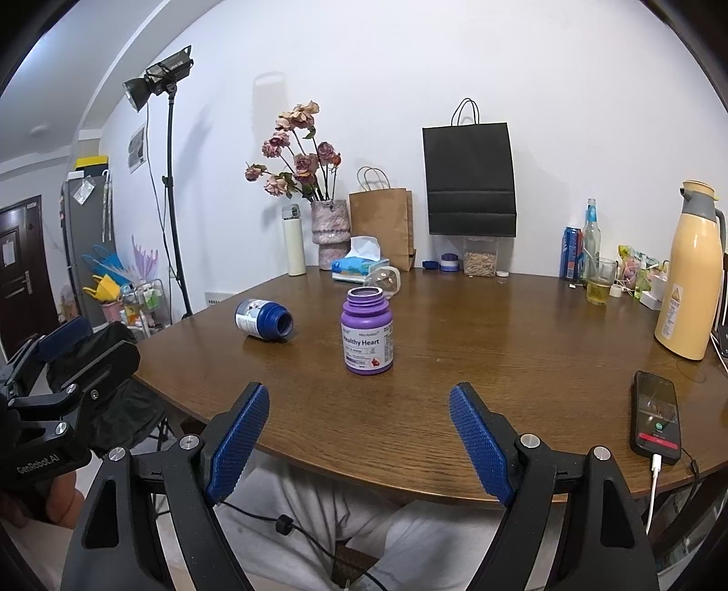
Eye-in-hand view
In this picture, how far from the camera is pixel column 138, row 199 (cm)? It's roughly 151.9 centimetres from the lens.
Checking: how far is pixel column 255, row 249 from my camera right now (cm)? Looks like 118.4 centimetres.
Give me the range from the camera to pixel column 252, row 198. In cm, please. Estimated at 109.8 centimetres.
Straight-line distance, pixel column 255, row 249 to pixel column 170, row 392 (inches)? I get 38.7 inches.
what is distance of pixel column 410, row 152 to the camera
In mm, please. 791 millimetres.
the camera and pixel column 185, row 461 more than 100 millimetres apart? No
